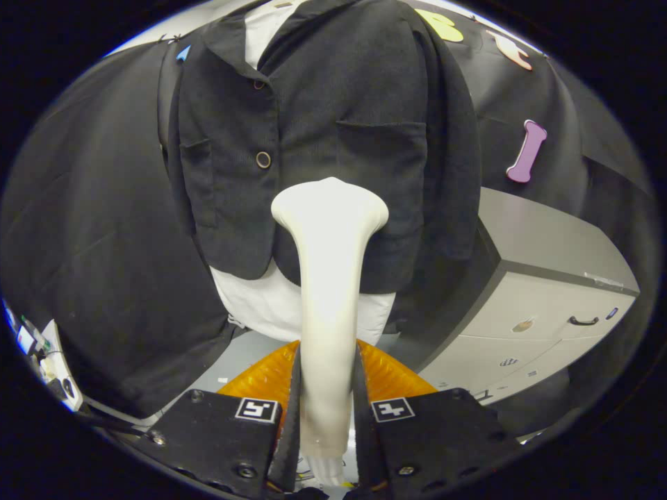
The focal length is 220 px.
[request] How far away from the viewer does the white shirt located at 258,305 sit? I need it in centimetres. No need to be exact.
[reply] Maybe 39 centimetres.
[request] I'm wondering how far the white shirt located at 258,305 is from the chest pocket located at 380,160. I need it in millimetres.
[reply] Roughly 341 millimetres.
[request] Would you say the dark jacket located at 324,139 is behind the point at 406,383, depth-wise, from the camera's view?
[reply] Yes
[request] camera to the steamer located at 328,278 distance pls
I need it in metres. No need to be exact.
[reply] 0.13 metres, roughly.
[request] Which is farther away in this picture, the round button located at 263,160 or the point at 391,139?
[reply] The round button located at 263,160, it's more distant.
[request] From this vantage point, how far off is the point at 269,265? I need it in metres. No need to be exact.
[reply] The depth is 0.32 metres.
